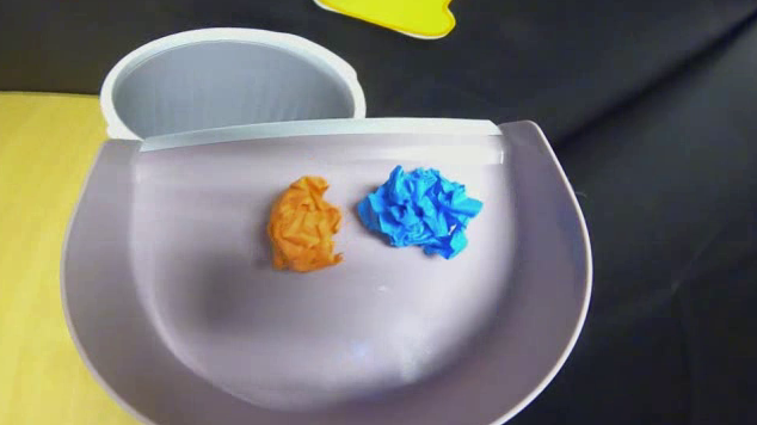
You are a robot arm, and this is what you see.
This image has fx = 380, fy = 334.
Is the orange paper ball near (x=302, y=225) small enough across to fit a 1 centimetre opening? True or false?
False
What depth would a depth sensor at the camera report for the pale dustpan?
About 17 centimetres from the camera.
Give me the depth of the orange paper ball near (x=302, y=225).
16 centimetres, roughly.
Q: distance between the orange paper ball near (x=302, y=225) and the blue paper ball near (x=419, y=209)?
~5 centimetres
